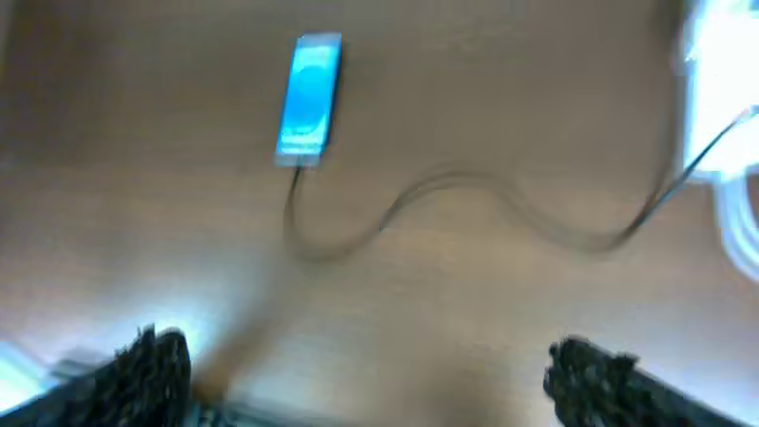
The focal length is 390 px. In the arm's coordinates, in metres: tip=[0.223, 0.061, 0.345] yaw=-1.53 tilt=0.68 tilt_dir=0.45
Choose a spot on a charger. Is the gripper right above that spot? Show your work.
Charger: at (646, 214)
Where the gripper would land: (475, 299)
Offset right in the picture ≈ 0.175 m
Offset up in the picture ≈ 0.089 m
Picture right, in the arm's axes = (cos(yaw), sin(yaw)) = (cos(-1.53), sin(-1.53)) = (0.041, -0.999)
Picture up, in the arm's axes = (-sin(yaw), cos(yaw)) = (0.999, 0.041)
Move = offset right * picture right + offset up * picture up = 0.175 * (0.041, -0.999) + 0.089 * (0.999, 0.041) = (0.096, -0.171) m
New position = tip + move = (0.223, 0.061) + (0.096, -0.171) = (0.319, -0.110) m
Distance to move = sqrt(0.096^2 + (-0.171)^2) = 0.196 m
Lined up (within 0.02 m)? 0.196 >= 0.02, so no
